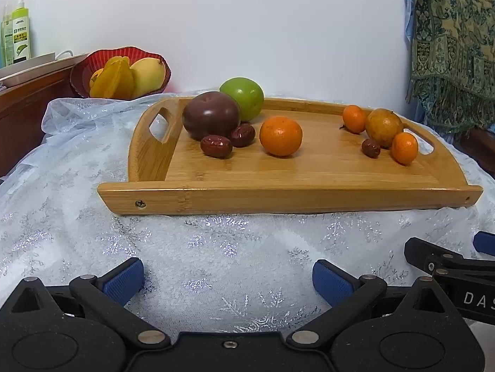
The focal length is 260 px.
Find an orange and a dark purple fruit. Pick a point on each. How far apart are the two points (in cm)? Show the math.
Orange: pixel (280, 133), depth ≈ 23.8 cm
Dark purple fruit: pixel (212, 113), depth ≈ 26.1 cm
Difference in the image plane ≈ 7.1 cm
Depth difference = 26.1 − 23.8 = 2.3 cm
Distance = √(difference in the image plane² + depth difference²) = √(7.1² + 2.3²) = 7.5 cm
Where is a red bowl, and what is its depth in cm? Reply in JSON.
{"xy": [82, 73], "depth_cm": 44.9}
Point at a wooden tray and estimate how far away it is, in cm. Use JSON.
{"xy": [163, 190], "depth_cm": 17.4}
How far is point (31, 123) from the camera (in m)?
0.345
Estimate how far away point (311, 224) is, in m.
0.186
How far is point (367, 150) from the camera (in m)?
0.266
